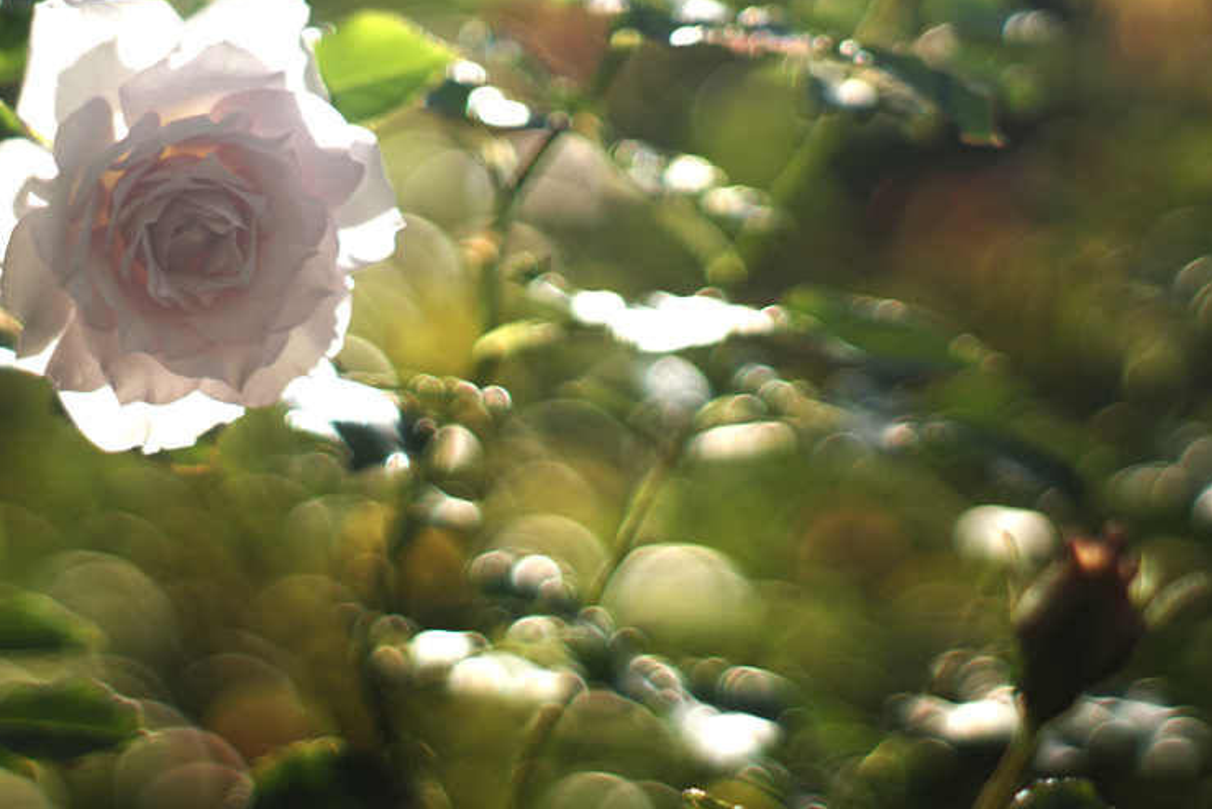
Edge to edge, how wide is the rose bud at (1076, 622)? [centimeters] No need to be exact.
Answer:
2
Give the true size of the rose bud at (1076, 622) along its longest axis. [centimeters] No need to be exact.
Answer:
4
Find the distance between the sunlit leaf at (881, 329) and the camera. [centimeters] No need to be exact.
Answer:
26
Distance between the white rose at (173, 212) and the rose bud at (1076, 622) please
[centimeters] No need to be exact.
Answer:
17
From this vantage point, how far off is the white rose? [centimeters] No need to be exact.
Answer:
20
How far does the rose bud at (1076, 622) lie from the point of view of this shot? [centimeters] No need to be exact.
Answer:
22
